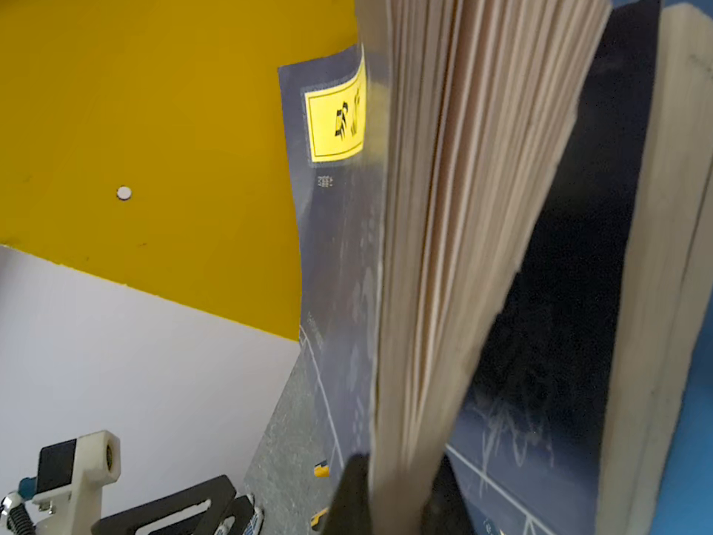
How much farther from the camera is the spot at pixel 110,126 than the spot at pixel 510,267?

~5.4 inches

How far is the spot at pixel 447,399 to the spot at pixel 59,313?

~24.7 inches

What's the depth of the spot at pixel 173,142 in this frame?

~9.3 inches

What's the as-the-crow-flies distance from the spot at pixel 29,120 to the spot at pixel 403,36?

~7.9 inches

